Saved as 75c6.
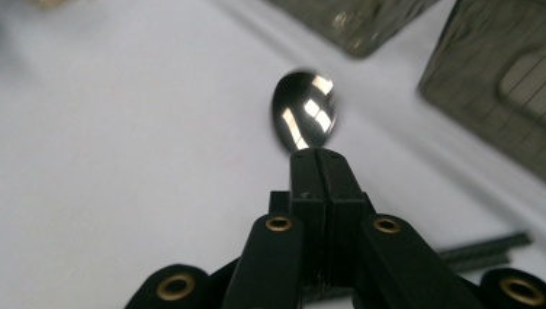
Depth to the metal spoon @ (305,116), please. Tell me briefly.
Around 17.3 cm.
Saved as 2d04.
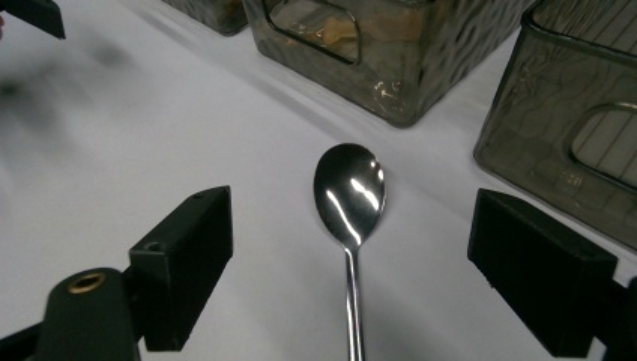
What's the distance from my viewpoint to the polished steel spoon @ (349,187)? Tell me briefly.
16.1 cm, roughly.
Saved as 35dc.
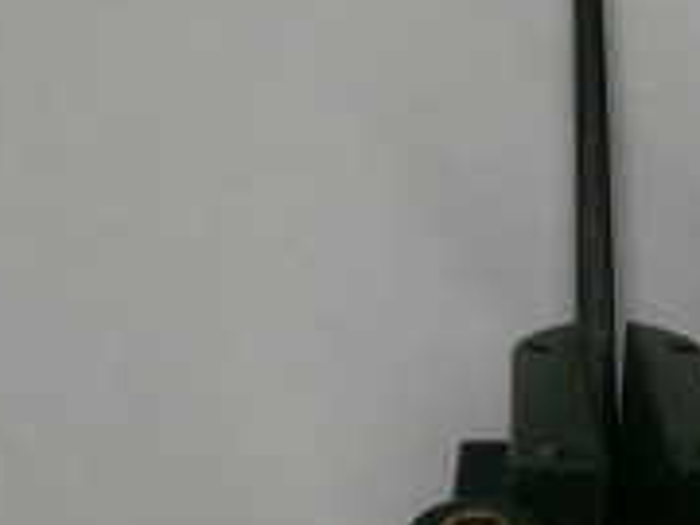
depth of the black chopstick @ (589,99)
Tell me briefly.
About 13.0 cm.
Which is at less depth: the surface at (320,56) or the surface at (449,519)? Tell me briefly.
The surface at (449,519) is closest.
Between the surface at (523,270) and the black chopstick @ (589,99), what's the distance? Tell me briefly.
That's roughly 3.2 cm.
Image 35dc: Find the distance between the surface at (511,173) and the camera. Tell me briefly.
It's 12.8 cm away.
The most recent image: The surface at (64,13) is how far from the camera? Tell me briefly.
Roughly 16.3 cm.
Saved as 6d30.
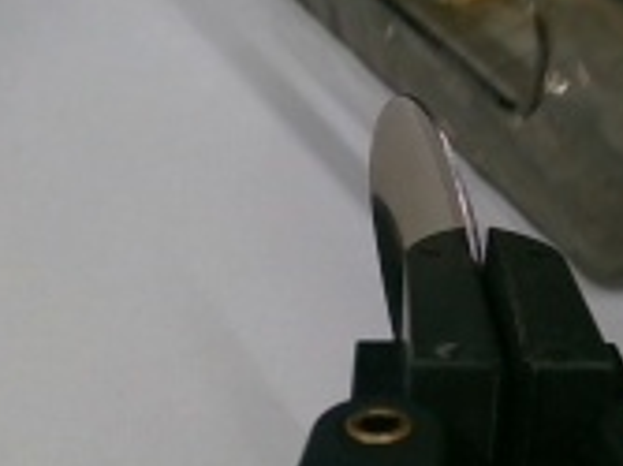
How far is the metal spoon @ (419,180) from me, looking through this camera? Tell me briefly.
11.0 cm, roughly.
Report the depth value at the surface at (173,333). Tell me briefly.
Somewhere near 18.7 cm.
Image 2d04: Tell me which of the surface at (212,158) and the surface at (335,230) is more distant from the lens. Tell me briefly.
My answer is the surface at (212,158).
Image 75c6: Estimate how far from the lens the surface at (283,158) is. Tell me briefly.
17.5 cm.
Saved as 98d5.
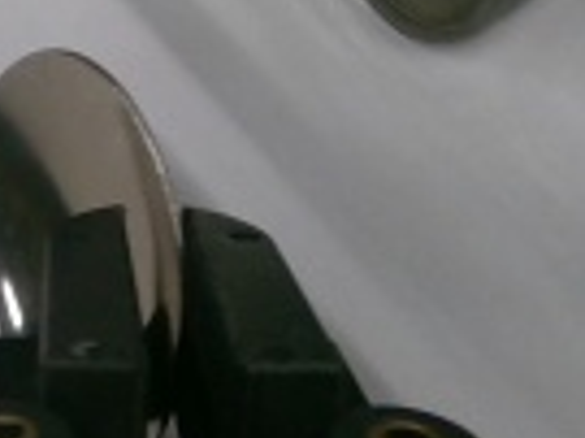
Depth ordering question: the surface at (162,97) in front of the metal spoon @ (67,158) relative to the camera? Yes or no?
no
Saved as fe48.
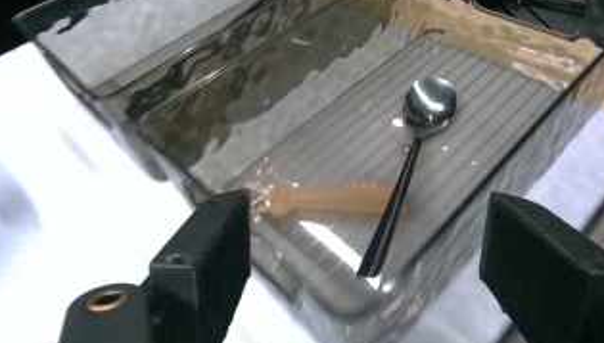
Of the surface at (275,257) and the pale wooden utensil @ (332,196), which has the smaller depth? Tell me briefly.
The surface at (275,257) is closer to the camera.
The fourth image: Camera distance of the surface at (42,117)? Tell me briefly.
Somewhere near 22.9 cm.
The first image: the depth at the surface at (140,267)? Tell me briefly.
Roughly 15.6 cm from the viewpoint.
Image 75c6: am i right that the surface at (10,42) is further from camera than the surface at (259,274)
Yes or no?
yes
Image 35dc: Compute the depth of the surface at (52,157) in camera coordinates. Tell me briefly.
About 14.7 cm.
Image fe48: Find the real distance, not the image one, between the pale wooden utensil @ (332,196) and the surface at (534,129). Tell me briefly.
About 11.9 cm, straight-line.
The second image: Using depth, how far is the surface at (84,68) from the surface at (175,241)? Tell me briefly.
I'd say 31.4 cm.
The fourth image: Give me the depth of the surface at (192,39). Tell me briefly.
The camera is 24.2 cm from the surface at (192,39).
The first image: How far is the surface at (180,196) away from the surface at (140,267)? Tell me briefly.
roughly 3.9 cm
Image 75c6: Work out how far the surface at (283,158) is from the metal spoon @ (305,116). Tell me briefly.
Around 2.6 cm.
